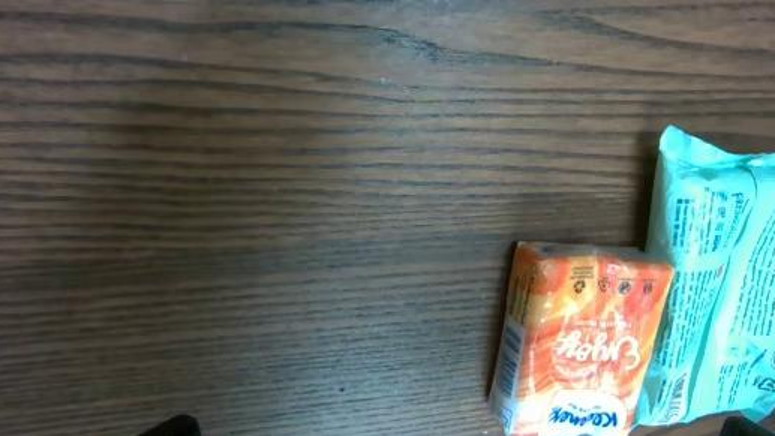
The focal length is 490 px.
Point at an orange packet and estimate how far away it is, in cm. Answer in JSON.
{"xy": [586, 289], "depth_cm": 16.6}
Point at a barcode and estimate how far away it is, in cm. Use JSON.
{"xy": [513, 339], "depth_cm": 17.8}
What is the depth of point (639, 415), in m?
0.203
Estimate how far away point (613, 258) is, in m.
0.169
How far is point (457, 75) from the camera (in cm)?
15.7
